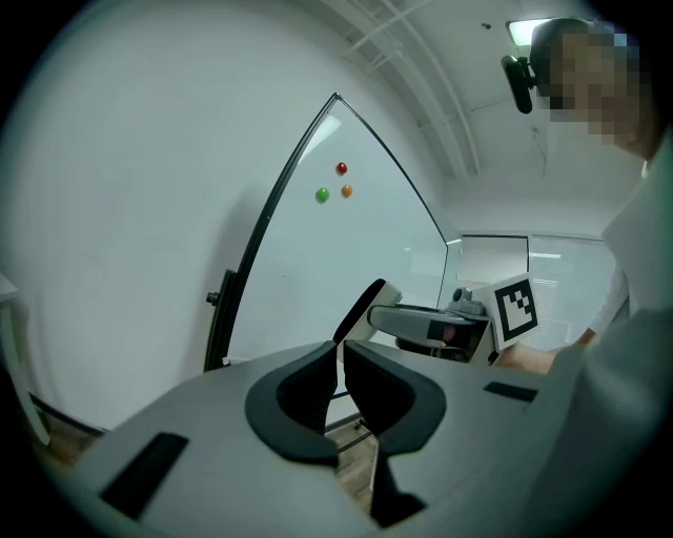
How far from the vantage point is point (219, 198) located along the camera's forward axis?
19.20 inches

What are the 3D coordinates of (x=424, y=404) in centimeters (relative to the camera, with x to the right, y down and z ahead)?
(3.1, 4.9, 4.2)

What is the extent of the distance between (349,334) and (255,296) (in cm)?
20.2

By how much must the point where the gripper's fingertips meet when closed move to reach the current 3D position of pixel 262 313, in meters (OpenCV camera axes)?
(-0.157, 0.038, 0.178)

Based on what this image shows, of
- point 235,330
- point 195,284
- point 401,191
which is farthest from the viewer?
point 401,191

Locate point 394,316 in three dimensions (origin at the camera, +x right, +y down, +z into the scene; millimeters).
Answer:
(57, 50, 151)

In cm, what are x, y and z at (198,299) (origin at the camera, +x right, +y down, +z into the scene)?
(-46.7, 11.0, 42.4)

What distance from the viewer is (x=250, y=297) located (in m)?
0.273

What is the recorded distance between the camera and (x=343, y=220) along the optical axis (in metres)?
0.398

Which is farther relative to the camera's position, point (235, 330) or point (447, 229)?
point (447, 229)

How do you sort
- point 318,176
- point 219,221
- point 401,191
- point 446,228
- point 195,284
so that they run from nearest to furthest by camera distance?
point 318,176 → point 195,284 → point 219,221 → point 401,191 → point 446,228

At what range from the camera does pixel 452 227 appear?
181.2 centimetres

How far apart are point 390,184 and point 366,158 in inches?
5.62

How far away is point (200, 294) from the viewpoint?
0.429m

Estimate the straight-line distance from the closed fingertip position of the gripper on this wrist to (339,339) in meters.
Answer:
0.075

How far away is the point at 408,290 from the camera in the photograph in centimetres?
67.4

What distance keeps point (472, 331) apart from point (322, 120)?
1.714ft

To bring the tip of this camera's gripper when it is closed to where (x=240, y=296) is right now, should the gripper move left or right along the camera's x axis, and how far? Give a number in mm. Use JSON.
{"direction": "left", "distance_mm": 184}

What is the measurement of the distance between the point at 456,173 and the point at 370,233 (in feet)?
9.127

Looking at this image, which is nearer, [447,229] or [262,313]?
[262,313]

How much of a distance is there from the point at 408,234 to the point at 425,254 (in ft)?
0.739

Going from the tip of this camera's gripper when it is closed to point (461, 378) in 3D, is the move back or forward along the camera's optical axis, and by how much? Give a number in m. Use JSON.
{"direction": "back", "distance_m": 0.062}

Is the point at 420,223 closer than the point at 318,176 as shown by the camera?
No

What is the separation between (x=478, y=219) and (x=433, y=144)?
1.281 m

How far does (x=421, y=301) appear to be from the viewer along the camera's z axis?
793 millimetres

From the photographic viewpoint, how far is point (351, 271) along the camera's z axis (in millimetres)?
432

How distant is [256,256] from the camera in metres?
0.274
